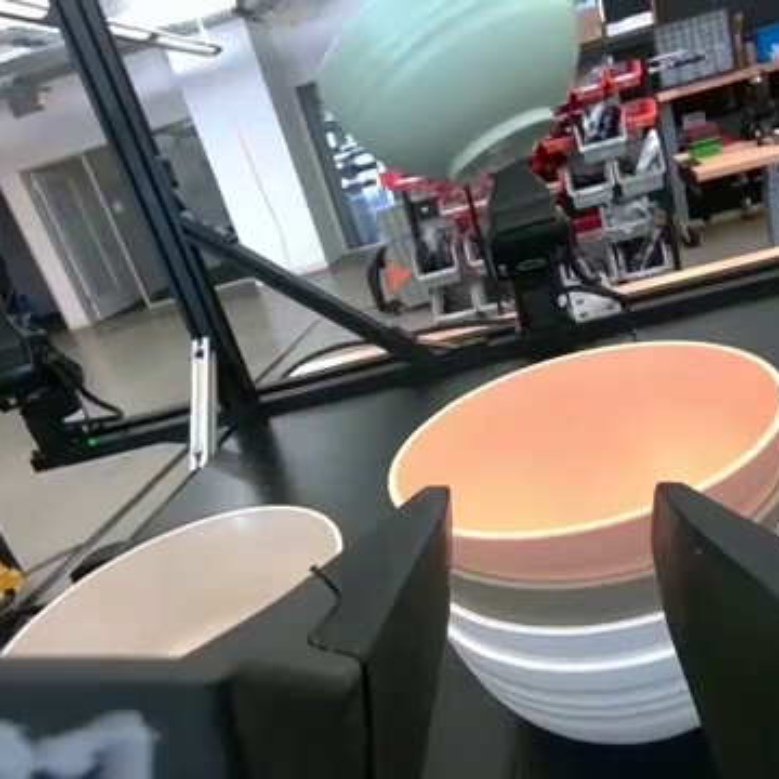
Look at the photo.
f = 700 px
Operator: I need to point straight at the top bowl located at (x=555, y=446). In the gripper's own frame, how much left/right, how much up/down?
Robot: 2.4 cm right, 8.8 cm down
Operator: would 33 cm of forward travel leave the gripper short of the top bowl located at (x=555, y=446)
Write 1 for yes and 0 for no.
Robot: 0
